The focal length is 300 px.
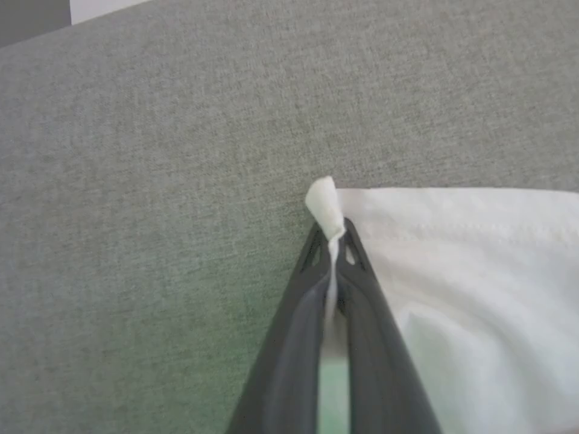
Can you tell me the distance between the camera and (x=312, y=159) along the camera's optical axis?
0.333 ft

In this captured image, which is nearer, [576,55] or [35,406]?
[576,55]

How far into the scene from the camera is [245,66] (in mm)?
110

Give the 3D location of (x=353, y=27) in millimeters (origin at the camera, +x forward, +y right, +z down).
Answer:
(105, 24, -72)

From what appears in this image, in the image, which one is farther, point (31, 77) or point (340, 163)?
point (31, 77)

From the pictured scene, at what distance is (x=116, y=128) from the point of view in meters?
0.116

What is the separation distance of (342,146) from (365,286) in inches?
1.97

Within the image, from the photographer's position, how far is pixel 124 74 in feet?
0.391

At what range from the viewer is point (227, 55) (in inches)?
4.42

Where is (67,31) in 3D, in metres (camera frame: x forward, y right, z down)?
(0.130, -0.096, -0.080)

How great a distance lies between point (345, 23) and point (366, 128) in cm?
4.3

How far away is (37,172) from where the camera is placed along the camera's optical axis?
12.1 centimetres

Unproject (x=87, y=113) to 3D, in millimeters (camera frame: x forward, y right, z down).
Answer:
(120, -78, -41)

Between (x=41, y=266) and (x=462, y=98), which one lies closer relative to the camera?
(x=462, y=98)

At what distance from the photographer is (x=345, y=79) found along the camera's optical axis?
0.103 meters

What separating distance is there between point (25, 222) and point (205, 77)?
0.291 ft

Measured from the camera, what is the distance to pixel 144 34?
12.1 cm

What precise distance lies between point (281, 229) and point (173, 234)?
3.8cm

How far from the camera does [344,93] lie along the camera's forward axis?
0.102 m

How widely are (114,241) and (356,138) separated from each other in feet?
0.308

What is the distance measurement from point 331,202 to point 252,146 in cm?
3.5
